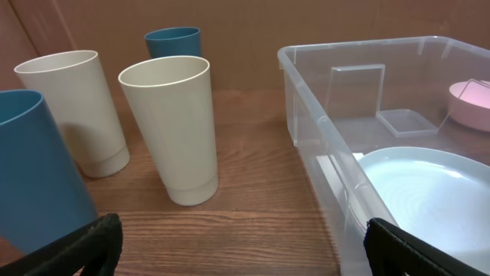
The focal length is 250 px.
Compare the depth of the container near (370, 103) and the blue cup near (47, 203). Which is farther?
container
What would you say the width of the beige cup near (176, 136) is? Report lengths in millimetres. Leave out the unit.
75
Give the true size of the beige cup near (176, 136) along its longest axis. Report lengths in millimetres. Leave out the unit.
174
